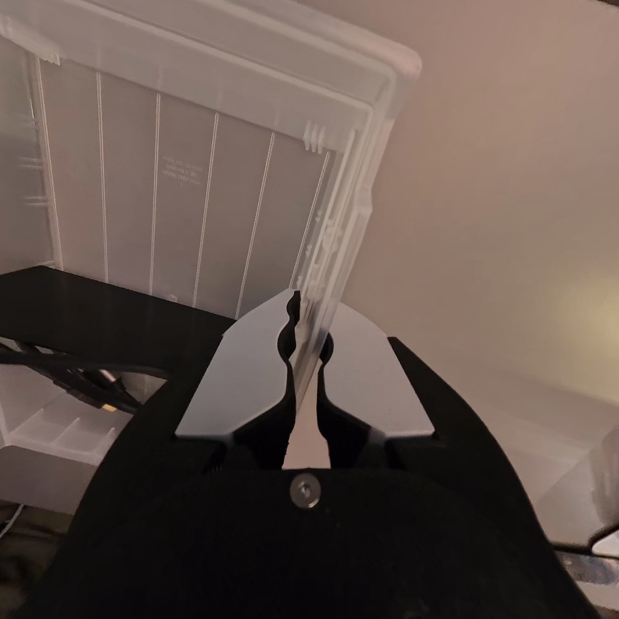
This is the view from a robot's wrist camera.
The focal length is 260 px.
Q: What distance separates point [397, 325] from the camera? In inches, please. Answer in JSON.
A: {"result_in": 8.0}
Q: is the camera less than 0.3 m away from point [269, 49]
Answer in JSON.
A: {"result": true}
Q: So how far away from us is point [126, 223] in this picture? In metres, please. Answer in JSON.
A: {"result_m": 0.184}
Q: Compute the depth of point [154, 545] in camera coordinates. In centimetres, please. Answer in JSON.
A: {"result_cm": 4.3}
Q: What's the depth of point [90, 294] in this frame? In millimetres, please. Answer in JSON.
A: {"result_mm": 184}
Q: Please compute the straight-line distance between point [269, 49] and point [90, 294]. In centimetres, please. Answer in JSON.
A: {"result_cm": 18.7}
